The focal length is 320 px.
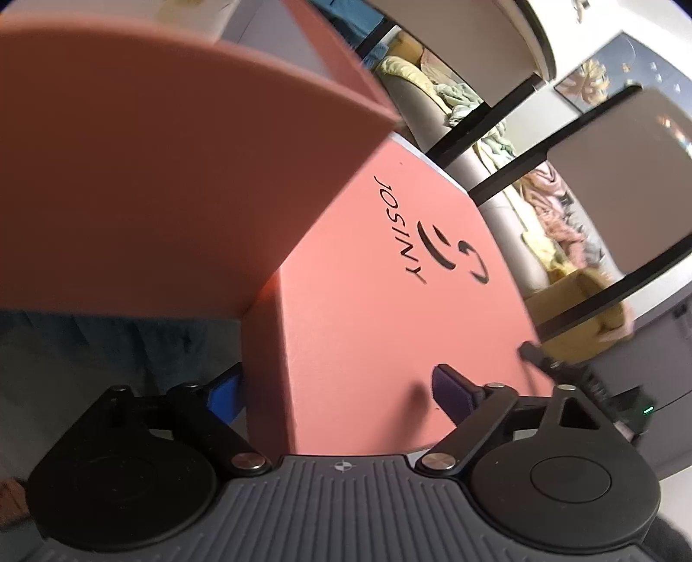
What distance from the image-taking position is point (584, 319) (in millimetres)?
392

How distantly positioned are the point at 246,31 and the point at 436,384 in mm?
308

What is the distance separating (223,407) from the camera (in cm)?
10.5

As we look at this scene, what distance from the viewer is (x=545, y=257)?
0.838 metres

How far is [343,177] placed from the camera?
0.261 ft

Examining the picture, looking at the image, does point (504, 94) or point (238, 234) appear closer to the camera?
point (238, 234)

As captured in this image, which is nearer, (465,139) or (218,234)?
(218,234)

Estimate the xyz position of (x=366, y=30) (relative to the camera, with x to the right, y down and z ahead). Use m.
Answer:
(0.122, -1.338, 1.266)

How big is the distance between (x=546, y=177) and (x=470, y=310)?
123.8cm

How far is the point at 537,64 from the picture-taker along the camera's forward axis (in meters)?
0.437

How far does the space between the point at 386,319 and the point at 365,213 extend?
0.074 meters

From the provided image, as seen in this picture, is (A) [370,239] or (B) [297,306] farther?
(A) [370,239]

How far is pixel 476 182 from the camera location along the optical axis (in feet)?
3.289

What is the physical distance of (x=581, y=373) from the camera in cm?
20.1

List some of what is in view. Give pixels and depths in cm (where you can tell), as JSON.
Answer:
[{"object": "open coral box", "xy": [152, 172]}, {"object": "coral lid", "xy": [389, 277], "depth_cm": 17.2}]

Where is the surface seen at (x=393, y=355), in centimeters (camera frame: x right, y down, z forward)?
(2.2, 2.8, 14.1)

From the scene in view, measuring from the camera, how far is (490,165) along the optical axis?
1.084m
